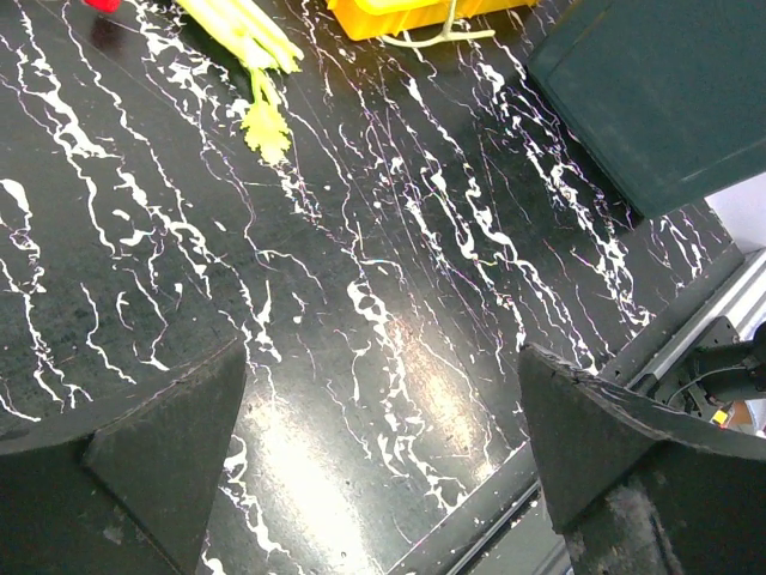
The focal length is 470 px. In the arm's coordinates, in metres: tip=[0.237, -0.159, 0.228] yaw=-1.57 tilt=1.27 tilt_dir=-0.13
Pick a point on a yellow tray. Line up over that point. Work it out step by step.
Yellow tray: at (365, 18)
Where the gripper would land: (260, 419)
Offset right in the picture ≈ 0.050 m
Offset up in the picture ≈ 0.378 m
Picture right, in the arm's axes = (cos(yaw), sin(yaw)) = (cos(-1.57), sin(-1.57)) = (0.001, -1.000)
Picture up, in the arm's axes = (-sin(yaw), cos(yaw)) = (1.000, 0.001)
Move = offset right · picture right + offset up · picture up = 0.050 · (0.001, -1.000) + 0.378 · (1.000, 0.001) = (0.378, -0.050) m
New position = tip + move = (0.237, -0.159) + (0.378, -0.050) = (0.615, -0.209) m
Length of the move = √(0.378² + (-0.050)²) = 0.381 m
Already lined up (within 0.02 m)? 0.381 ≥ 0.02, so no
